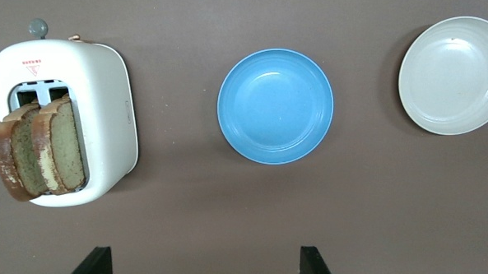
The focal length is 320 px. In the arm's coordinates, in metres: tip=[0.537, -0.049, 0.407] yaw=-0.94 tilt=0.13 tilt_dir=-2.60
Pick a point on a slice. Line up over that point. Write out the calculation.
Slice: pixel (15, 157)
Where the gripper would land: (224, 118)
Error right in the image ≈ -0.227 m
Error up in the image ≈ -0.002 m
Image right, in the arm's axes = (cos(yaw), sin(yaw)) = (cos(-0.94), sin(-0.94)) = (0.590, -0.808)
Image up, in the arm's axes = (-sin(yaw), cos(yaw)) = (0.808, 0.590)
Move = error right × image right + error up × image up = -0.227 × (0.590, -0.808) + (-0.002) × (0.808, 0.590) = (-0.136, 0.182) m
Goal = tip + move = (0.537, -0.049) + (-0.136, 0.182) = (0.401, 0.133) m
Length of the move = √((-0.136)² + 0.182²) = 0.227 m
Lined up already (within 0.02 m)? 0.227 ≥ 0.02, so no
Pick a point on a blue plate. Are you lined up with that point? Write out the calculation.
Blue plate: pixel (275, 100)
Where the gripper would land: (224, 118)
Error right in the image ≈ 0.091 m
Error up in the image ≈ 0.029 m
Image right, in the arm's axes = (cos(yaw), sin(yaw)) = (cos(-0.94), sin(-0.94)) = (0.590, -0.808)
Image up, in the arm's axes = (-sin(yaw), cos(yaw)) = (0.808, 0.590)
Move = error right × image right + error up × image up = 0.091 × (0.590, -0.808) + 0.029 × (0.808, 0.590) = (0.077, -0.056) m
Goal = tip + move = (0.537, -0.049) + (0.077, -0.056) = (0.614, -0.105) m
Length of the move = √(0.077² + (-0.056)²) = 0.095 m
Lined up (within 0.02 m)? 0.095 ≥ 0.02, so no
